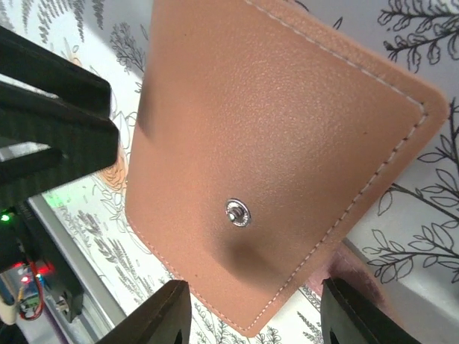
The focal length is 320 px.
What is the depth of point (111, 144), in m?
0.095
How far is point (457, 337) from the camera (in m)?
0.077
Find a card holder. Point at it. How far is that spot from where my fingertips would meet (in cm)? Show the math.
Where the fingertips would meet: at (260, 296), depth ≈ 9.5 cm
Card holder: at (288, 122), depth ≈ 7.1 cm
Ahead = object depth - fingertip depth = 7.1 - 9.5 = -2.4 cm
Right of the fingertips ≈ 0.6 cm
Down from the fingertips ≈ -4.7 cm
Straight-line distance = sqrt(ahead^2 + right^2 + down^2) = sqrt((-2.4)^2 + 0.6^2 + (-4.7)^2) = 5.3 cm
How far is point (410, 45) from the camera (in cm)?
6.3
